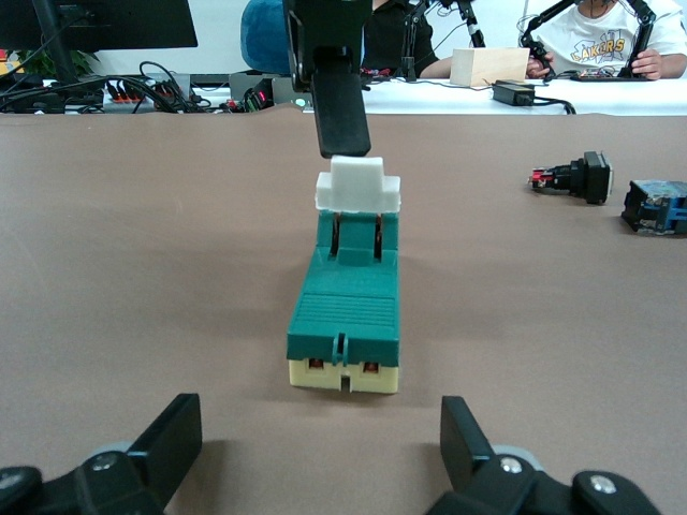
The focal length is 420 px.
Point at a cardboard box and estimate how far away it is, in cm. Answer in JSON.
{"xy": [476, 67], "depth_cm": 109.5}
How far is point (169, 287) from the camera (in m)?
0.238
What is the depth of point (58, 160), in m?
0.475
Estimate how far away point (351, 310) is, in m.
0.169
